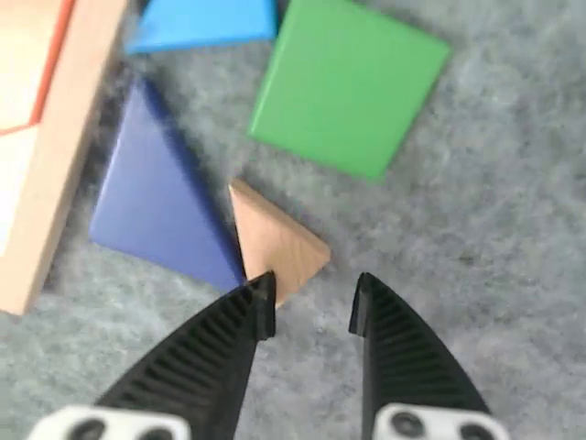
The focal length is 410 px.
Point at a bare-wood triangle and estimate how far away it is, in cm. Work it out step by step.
Position in the image: (279, 250)
Edge pixels: (231, 204), (306, 281)
Apparent size = √((306 - 231)² + (281 - 204)²) = 107 px
Actual size ≈ 3.0 cm
Depth = focal length · actual size / apparent size = 410 · 3.0 / 107 = 11.5 cm
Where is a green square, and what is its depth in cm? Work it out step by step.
Position in the image: (348, 82)
Edge pixels: (272, 57), (416, 112)
Apparent size = √((416 - 272)² + (112 - 57)²) = 154 px
Actual size ≈ 3.4 cm
Depth = focal length · actual size / apparent size = 410 · 3.4 / 154 = 9.1 cm
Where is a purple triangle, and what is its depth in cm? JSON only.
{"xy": [157, 206], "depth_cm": 10.9}
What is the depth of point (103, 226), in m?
0.11
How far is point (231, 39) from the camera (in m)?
0.09
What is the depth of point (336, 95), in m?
0.09
